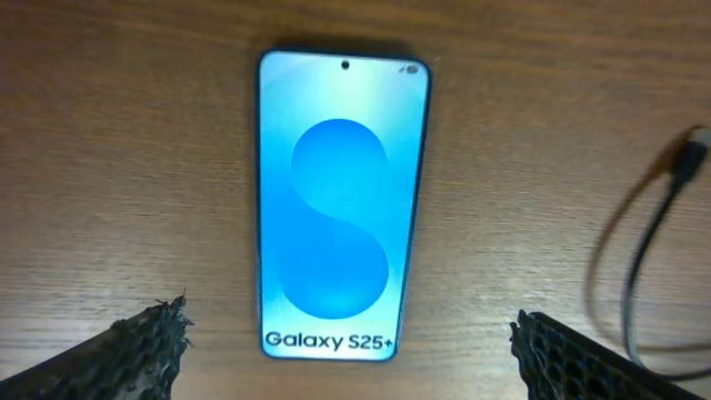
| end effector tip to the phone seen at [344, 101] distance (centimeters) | 10.0 |
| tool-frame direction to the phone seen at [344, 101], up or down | up |
